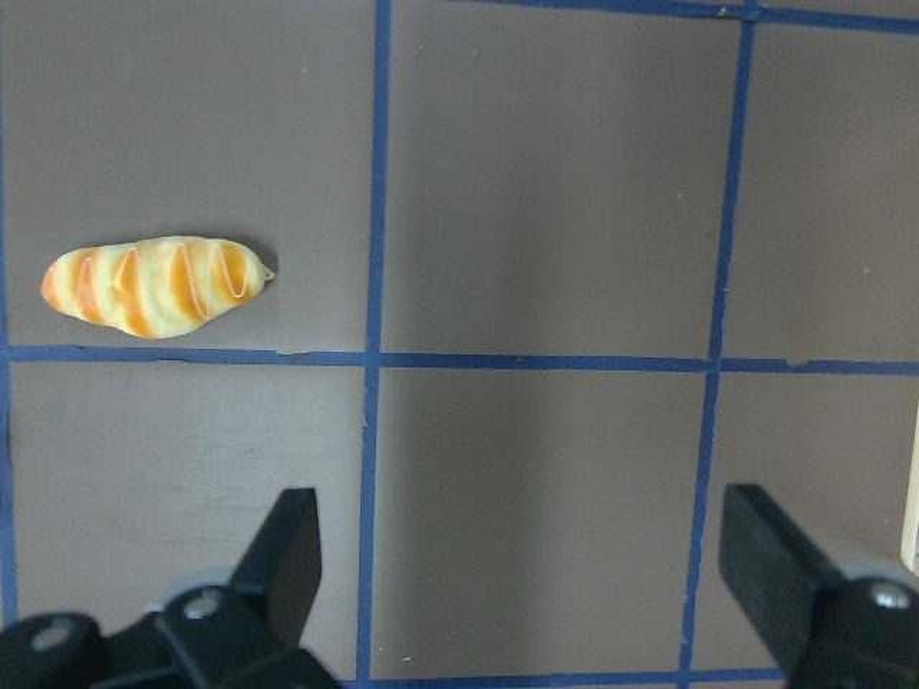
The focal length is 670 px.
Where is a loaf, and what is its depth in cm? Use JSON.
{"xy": [155, 286], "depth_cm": 40.1}
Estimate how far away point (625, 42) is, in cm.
44.3
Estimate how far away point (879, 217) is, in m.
0.473
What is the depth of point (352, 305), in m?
0.452
